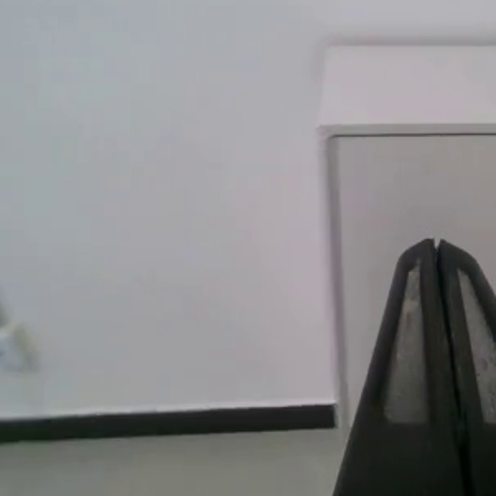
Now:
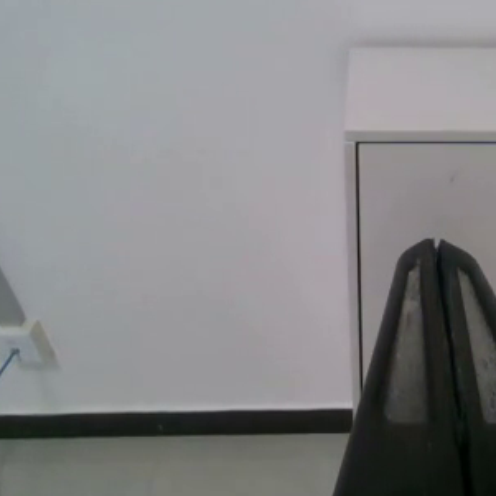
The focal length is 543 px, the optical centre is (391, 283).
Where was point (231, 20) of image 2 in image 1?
[208, 20]
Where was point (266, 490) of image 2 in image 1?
[252, 486]
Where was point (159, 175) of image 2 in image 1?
[138, 174]
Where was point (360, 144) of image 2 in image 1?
[336, 137]
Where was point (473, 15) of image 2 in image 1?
[445, 13]
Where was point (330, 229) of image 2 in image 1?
[310, 226]
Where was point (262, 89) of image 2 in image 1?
[240, 88]
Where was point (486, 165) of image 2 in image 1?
[459, 156]
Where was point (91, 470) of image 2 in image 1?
[76, 472]
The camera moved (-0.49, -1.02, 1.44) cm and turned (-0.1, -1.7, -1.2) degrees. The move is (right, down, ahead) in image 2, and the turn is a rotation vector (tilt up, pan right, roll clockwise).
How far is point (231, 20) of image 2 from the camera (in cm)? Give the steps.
Same point in image 1: (208, 20)
Lens distortion: small
Corrected for the turn = (208, 20) rotated by (0.1, 1.7, 1.2) degrees = (231, 18)
Disparity in y = 18 - 20 = -2 px, too small to triangulate
Estimated depth ~ 59.9 cm
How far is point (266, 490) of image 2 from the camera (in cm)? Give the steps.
Same point in image 1: (252, 486)
Lens distortion: small
Corrected for the turn = (252, 486) rotated by (0.1, 1.7, 1.2) degrees = (265, 481)
Disparity in y = 481 - 490 = -9 px, too small to triangulate
Estimated depth ~ 95.1 cm
